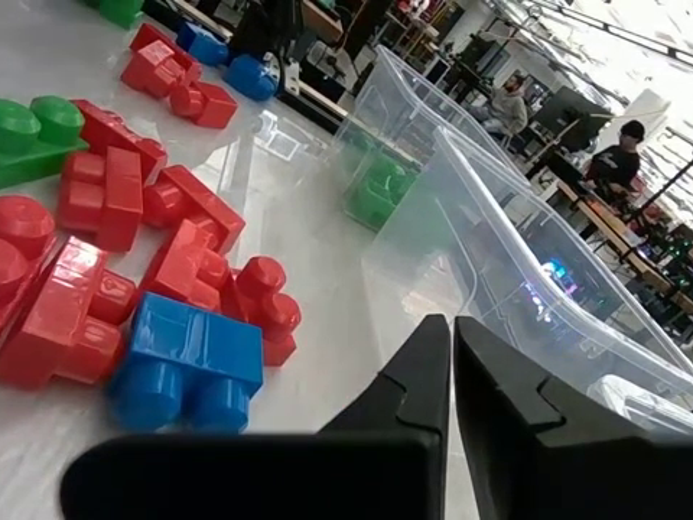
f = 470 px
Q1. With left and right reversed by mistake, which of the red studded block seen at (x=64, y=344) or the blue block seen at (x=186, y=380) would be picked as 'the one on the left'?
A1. The blue block.

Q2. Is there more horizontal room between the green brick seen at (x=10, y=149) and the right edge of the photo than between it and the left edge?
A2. Yes.

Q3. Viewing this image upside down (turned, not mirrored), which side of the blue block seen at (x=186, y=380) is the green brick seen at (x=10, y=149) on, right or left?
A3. Right.

